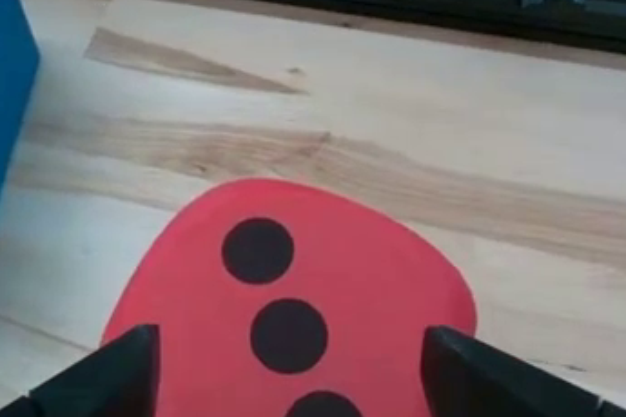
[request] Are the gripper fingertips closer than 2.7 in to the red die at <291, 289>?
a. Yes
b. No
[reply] a.
